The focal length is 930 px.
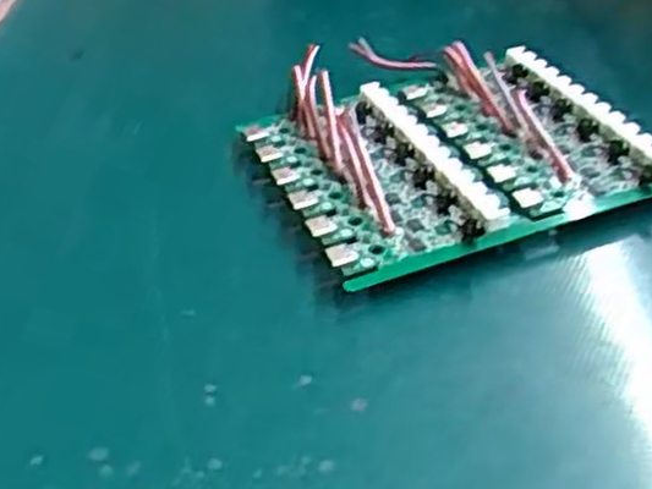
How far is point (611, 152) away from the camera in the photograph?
0.302 metres

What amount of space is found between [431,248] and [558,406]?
64mm

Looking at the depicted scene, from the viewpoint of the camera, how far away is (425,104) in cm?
34.3

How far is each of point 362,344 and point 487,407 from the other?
0.040 metres

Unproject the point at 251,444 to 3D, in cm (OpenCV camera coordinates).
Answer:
(-1.9, 5.0, 23.2)

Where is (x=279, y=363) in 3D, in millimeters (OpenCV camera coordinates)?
(-13, 33, 255)

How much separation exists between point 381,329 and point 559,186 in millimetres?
79

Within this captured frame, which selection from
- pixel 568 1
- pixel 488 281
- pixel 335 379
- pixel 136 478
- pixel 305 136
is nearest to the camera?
pixel 136 478

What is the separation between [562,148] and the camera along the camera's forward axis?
1.029ft

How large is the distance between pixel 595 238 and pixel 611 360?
0.173 feet

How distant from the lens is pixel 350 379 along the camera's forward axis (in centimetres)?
24.7

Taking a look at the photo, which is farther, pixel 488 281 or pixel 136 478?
pixel 488 281

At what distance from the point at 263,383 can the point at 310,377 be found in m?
0.013

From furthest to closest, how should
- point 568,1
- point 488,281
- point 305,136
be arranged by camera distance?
point 568,1 → point 305,136 → point 488,281

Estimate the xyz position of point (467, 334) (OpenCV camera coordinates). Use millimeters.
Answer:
(39, 25, 258)

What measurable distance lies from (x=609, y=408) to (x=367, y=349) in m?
0.066

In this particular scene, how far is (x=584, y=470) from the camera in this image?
219 millimetres

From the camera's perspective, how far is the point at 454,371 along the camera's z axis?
24.7 centimetres

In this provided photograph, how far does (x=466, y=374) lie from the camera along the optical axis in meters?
0.245

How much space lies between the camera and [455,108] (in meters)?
0.336

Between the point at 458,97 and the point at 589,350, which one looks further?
the point at 458,97

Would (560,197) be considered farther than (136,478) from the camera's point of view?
Yes

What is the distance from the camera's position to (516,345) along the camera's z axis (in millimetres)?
252
